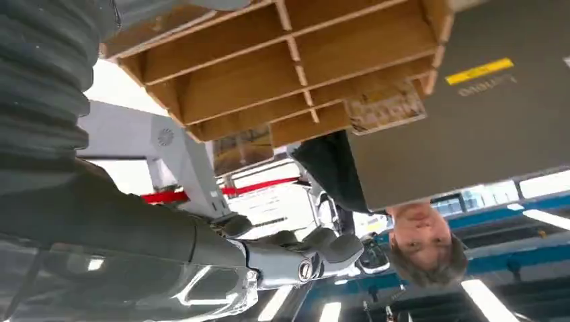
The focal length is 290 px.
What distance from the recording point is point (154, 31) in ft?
0.414

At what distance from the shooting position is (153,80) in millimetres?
195

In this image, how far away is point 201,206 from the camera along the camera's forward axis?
2.034m

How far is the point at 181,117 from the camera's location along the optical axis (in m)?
0.243

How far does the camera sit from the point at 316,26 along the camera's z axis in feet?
0.591
